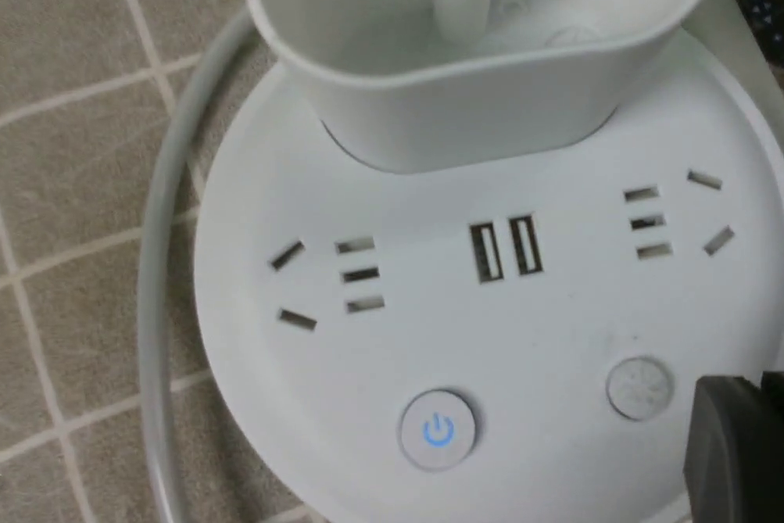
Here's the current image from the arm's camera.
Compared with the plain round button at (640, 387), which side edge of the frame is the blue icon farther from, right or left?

Right

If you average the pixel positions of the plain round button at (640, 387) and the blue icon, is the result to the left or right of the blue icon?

Right

